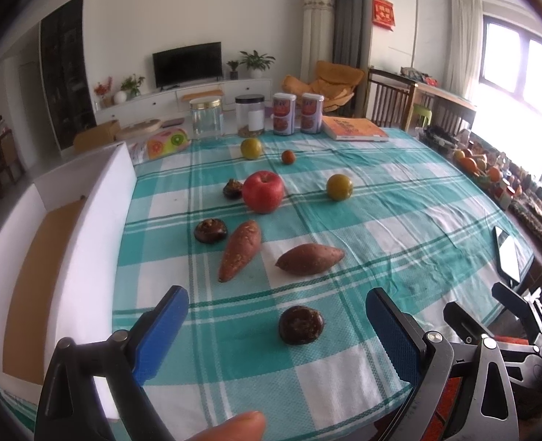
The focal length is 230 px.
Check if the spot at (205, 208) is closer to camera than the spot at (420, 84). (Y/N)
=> Y.
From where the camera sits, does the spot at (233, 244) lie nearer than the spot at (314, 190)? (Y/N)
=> Y.
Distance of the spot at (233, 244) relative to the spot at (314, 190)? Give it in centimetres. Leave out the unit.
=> 21.0
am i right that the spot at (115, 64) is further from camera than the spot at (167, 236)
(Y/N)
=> Y.
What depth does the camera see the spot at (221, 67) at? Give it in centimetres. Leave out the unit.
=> 231.5
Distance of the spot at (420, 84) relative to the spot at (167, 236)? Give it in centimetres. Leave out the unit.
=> 227.4
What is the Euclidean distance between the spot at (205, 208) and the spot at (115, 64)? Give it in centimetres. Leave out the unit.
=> 306.0
